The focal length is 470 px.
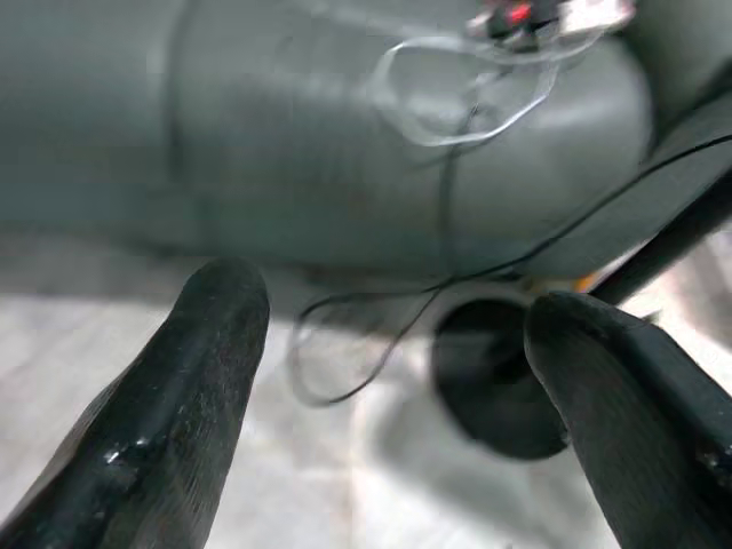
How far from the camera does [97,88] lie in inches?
18.74

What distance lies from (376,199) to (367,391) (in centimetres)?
35.5

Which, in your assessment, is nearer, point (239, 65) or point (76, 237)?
point (239, 65)

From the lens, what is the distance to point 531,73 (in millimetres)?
550

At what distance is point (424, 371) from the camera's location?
0.81 metres

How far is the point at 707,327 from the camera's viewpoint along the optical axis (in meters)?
0.97

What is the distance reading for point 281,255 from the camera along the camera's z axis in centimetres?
74.0

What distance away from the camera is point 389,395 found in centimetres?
77.5

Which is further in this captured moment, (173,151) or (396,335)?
(396,335)

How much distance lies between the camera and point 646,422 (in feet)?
0.21

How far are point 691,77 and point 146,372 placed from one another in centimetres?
63.2

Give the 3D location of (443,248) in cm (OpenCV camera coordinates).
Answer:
(9.9, -3.6, 62.6)

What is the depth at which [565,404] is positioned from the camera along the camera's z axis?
0.09 metres

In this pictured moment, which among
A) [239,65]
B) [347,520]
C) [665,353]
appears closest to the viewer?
[665,353]

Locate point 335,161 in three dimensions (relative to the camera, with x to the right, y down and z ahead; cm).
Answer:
(-3.8, -12.8, 52.3)

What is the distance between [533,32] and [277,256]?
0.48 m

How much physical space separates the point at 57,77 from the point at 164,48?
10.9 cm

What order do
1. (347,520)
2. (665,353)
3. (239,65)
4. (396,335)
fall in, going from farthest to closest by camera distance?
(396,335)
(347,520)
(239,65)
(665,353)

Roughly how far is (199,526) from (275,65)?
50.3cm

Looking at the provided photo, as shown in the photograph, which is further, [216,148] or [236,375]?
[216,148]

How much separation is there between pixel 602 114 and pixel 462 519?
59.4 centimetres

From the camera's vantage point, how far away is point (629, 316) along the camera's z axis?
79 mm

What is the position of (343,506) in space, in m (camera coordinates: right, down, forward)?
(-0.038, 0.335, 0.674)
